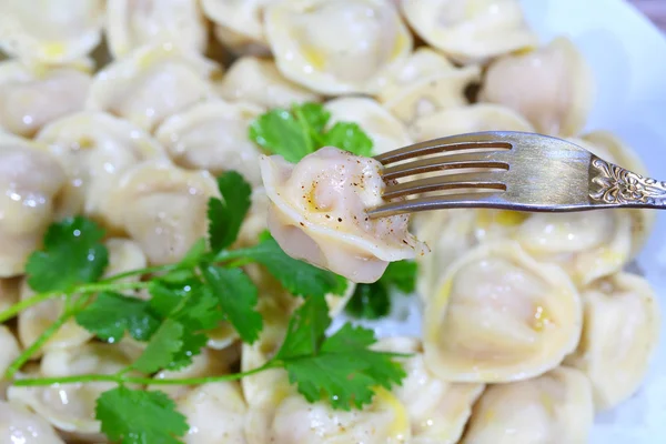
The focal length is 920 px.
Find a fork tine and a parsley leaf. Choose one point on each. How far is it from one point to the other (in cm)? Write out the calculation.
Fork tine: at (445, 147), depth: about 21.2 cm
Parsley leaf: at (334, 360), depth: about 23.4 cm
Gap in the image plane: about 5.8 cm
Depth gap = 23.4 - 21.2 = 2.2 cm
Distance = sqrt(gap in the image plane^2 + depth gap^2) = sqrt(5.8^2 + 2.2^2) = 6.2 cm
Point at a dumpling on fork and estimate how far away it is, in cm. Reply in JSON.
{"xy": [335, 213], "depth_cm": 20.3}
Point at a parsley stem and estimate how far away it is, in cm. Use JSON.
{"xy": [138, 381], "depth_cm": 23.4}
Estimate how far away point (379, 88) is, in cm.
30.0
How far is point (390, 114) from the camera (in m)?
0.296
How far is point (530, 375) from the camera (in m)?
0.250
